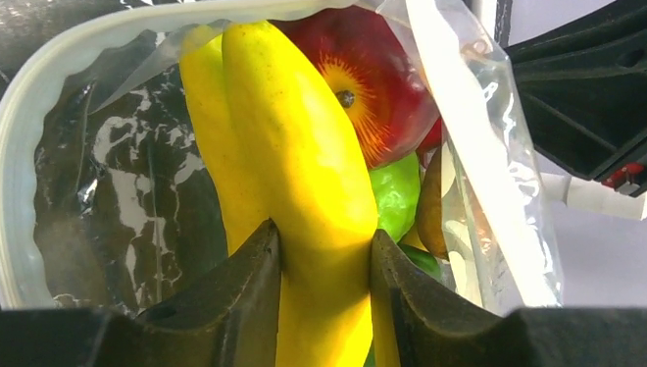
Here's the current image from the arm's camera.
what is distance between the zip strip seen at <12, 142> and pixel <550, 45>
About 0.211 meters.
The zip strip seen at <12, 142> is further than the yellow banana seen at <287, 142> by how much?
About 0.025 meters.
how far away is the fake food seen at <371, 84> from the camera in this shot
About 0.144 meters.
Between pixel <69, 114> and pixel <323, 136>, what's closest to the camera?
Pixel <323, 136>.
Let me know the depth of pixel <630, 167>.
About 0.188 meters.
Is pixel <147, 245> nearer than 0.4 meters to the camera or not?
Yes.
What's the as-the-crow-flies distance from the fake food seen at <371, 84> to the yellow banana seen at <287, 142>?
About 0.049 meters.
